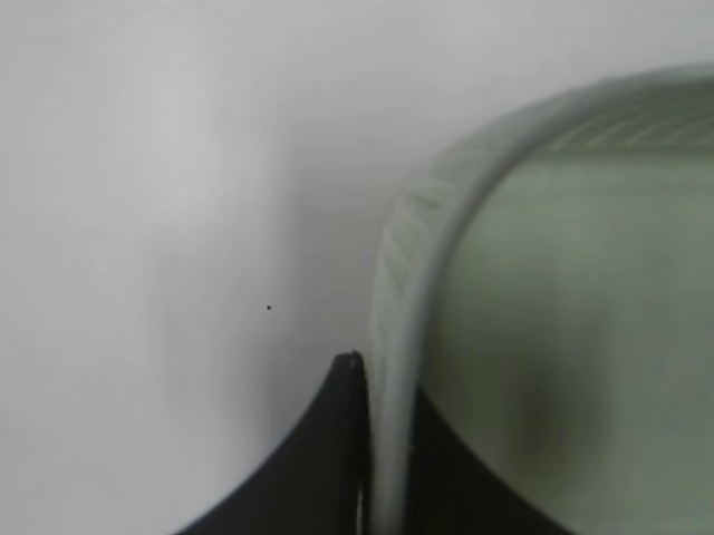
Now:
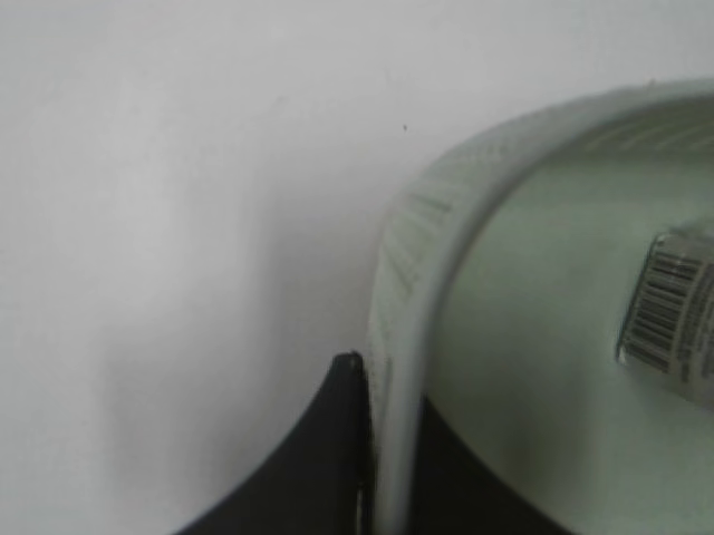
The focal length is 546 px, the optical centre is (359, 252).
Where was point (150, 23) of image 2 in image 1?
out of view
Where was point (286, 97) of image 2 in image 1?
out of view
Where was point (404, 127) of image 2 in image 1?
out of view
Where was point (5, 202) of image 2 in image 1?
[95, 41]
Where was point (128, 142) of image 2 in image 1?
out of view
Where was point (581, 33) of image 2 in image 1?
out of view
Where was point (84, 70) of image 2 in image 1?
out of view
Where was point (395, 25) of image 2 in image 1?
out of view
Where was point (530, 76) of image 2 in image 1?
out of view
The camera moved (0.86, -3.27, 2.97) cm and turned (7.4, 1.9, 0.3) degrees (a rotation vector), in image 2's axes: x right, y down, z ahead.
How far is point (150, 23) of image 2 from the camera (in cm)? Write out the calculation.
In image 1: out of view, so can't triangulate
Estimated depth ≈ 17.0 cm
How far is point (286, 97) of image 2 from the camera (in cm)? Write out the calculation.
In image 1: out of view, so can't triangulate
Estimated depth ≈ 17.6 cm
